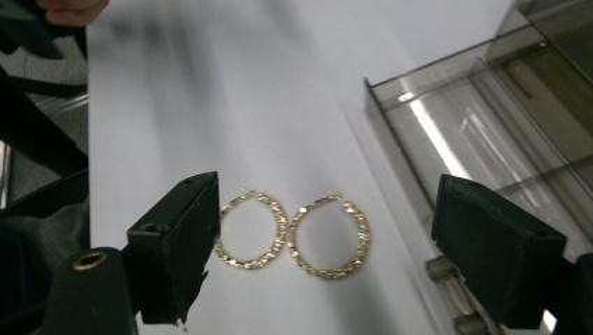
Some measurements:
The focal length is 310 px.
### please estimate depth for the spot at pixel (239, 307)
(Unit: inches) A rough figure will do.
6

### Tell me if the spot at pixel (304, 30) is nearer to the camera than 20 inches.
yes

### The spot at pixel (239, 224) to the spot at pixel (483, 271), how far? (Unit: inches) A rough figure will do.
5

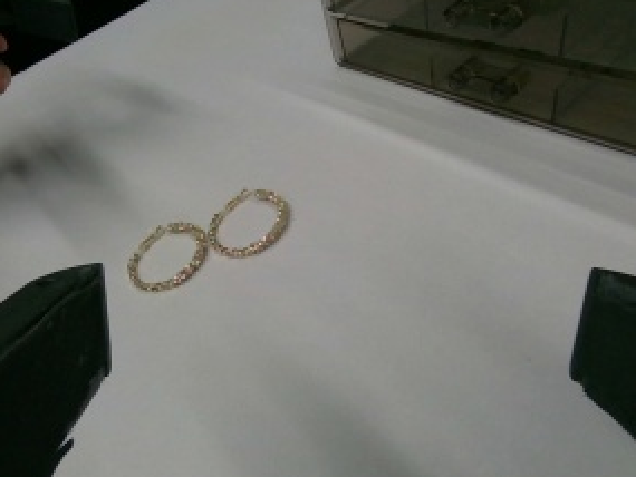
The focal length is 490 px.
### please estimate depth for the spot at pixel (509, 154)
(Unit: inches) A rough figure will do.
9

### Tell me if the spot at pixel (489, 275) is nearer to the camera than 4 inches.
no

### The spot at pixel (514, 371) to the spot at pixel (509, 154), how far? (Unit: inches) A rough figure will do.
4

